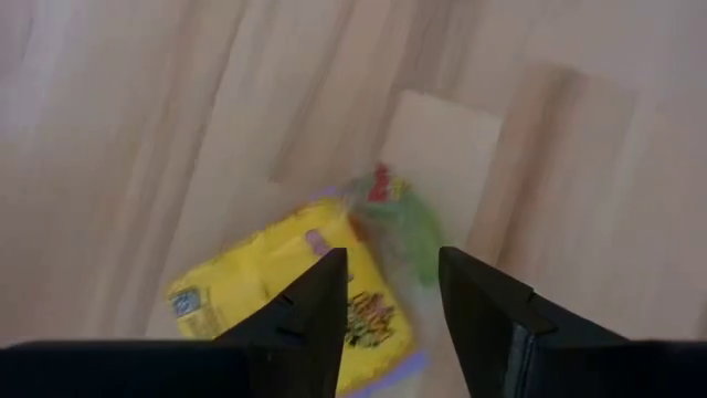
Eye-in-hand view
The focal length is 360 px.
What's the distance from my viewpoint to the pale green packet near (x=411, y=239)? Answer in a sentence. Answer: From where the picture was taken, the pale green packet near (x=411, y=239) is about 13.8 centimeters away.
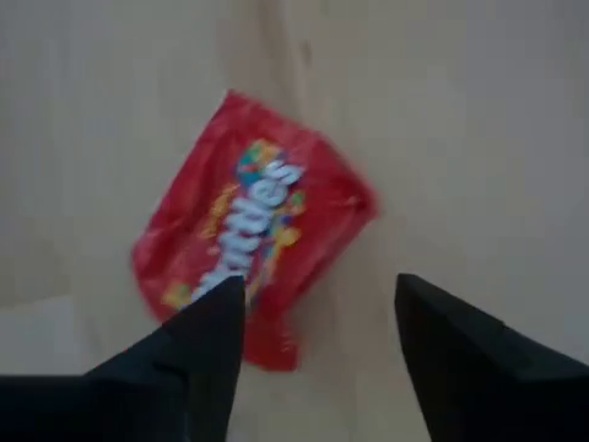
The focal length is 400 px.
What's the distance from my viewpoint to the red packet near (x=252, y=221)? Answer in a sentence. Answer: From where the picture was taken, the red packet near (x=252, y=221) is about 12.7 centimeters away.
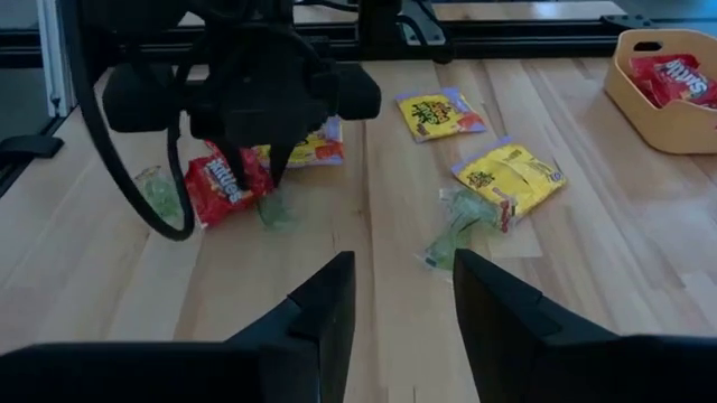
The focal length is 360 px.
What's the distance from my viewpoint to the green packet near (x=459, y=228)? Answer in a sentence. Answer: From where the picture was taken, the green packet near (x=459, y=228) is about 28.4 centimeters away.
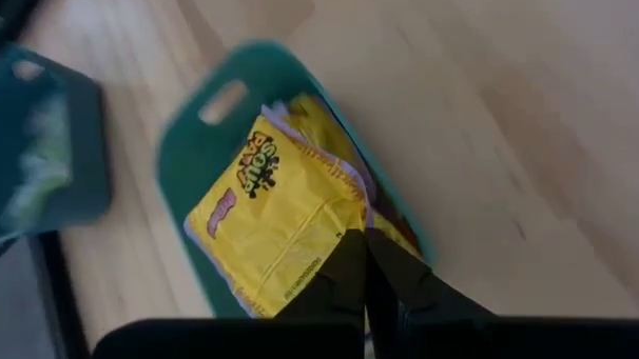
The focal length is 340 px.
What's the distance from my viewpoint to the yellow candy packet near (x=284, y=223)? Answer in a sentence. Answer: From where the picture was taken, the yellow candy packet near (x=284, y=223) is about 12.1 centimeters away.
